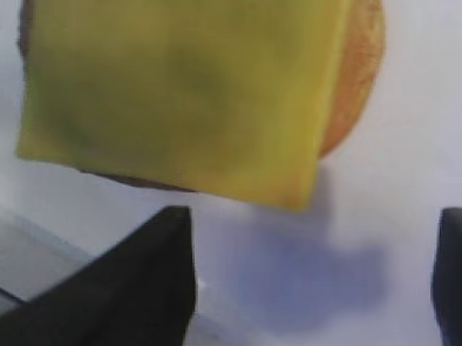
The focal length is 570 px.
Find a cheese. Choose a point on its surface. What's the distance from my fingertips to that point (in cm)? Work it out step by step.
Where the fingertips would meet: pixel (314, 249), depth ≈ 12.2 cm
Cheese: pixel (191, 12), depth ≈ 16.1 cm
Ahead = object depth - fingertip depth = 16.1 - 12.2 = 3.9 cm
Right of the fingertips ≈ -3.5 cm
Down from the fingertips ≈ -5.9 cm
Straight-line distance = √(ahead² + right² + down²) = √(3.9² + (-3.5)² + (-5.9)²) = 7.9 cm
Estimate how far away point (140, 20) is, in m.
0.163
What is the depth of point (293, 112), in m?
0.160
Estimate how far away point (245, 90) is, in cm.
16.1
